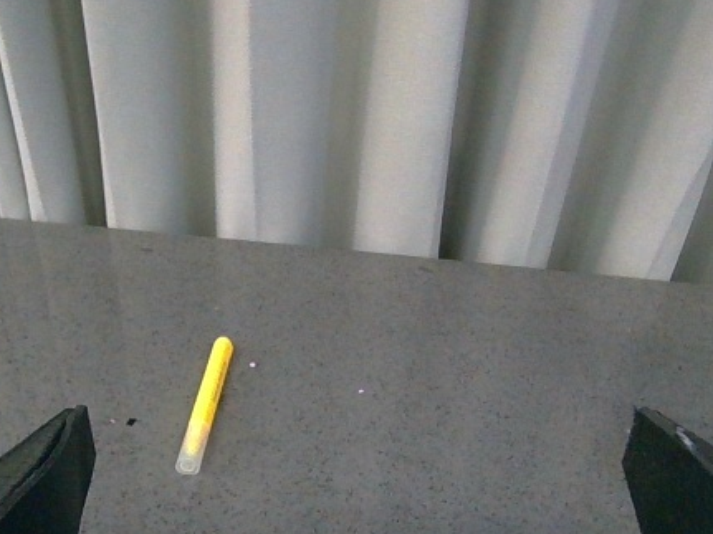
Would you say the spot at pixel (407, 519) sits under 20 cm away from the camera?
No.
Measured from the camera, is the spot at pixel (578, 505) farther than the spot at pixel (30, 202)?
No.
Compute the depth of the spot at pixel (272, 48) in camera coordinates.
It's about 58.4 cm away.
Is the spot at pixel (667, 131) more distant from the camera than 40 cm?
Yes.
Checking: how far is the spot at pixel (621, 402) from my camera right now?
I'd say 51.1 cm.
